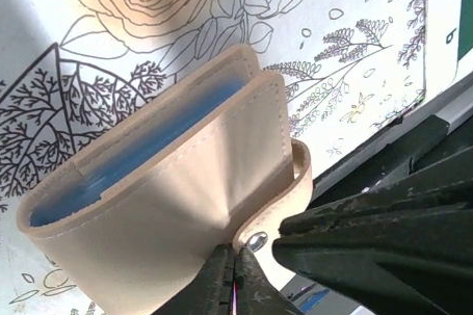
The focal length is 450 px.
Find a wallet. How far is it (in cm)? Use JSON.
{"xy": [189, 181], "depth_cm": 11.7}
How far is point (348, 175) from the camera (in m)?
0.22
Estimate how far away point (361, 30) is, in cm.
15.6
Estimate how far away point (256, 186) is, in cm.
14.0
